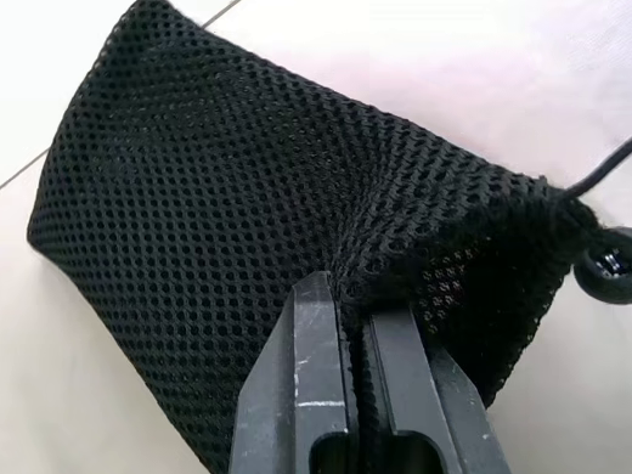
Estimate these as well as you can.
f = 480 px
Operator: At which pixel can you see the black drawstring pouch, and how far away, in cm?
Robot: (269, 248), 12.0 centimetres
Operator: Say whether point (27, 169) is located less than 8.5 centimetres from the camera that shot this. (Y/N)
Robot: N
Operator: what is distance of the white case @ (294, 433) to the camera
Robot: I can't see the white case here.
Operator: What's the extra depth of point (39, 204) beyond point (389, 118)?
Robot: Relative to the camera, point (39, 204) is deeper than point (389, 118) by 4.3 centimetres.
